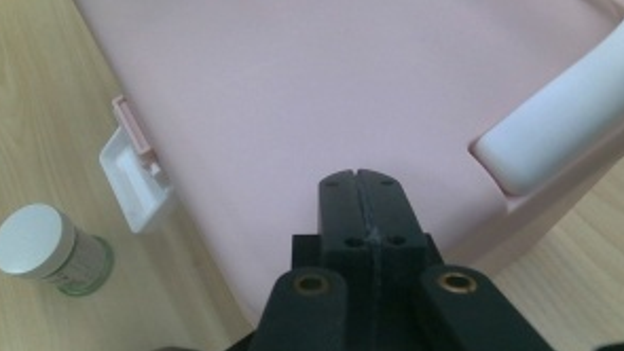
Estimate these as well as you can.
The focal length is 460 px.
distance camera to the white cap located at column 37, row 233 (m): 0.246
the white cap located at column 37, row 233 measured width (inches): 1.6
